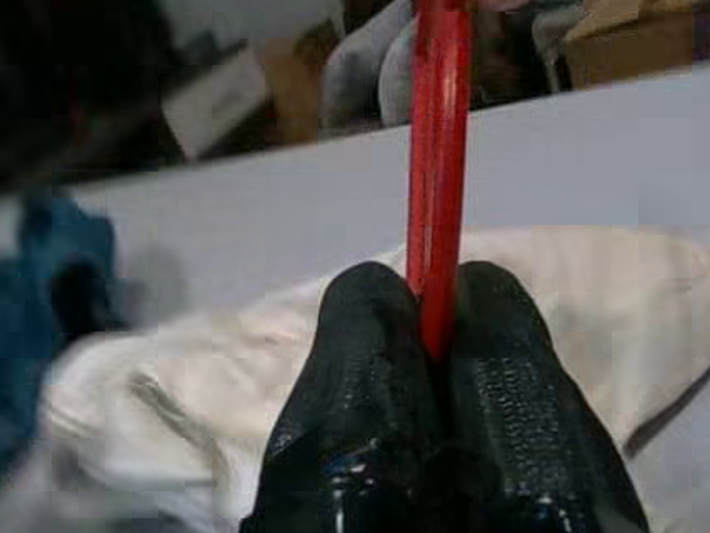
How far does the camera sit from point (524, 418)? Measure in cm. 6.4 centimetres
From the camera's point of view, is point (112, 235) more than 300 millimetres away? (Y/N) Y
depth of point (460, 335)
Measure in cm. 7.5 centimetres
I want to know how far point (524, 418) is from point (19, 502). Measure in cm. 51.4 centimetres
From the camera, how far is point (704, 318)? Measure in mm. 321 millimetres
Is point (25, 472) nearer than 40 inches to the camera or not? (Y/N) Y
